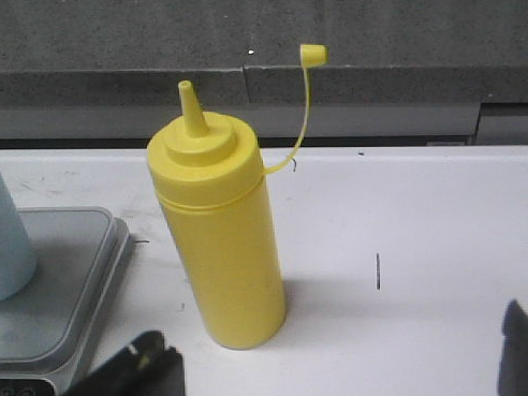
> How far away is the bottle located at [205, 162] from the hand's fingertips? Give it in cm.
approx. 18.4 cm
> How far is the scale located at [43, 330] from my fingertips? Give it in cm.
approx. 31.7 cm
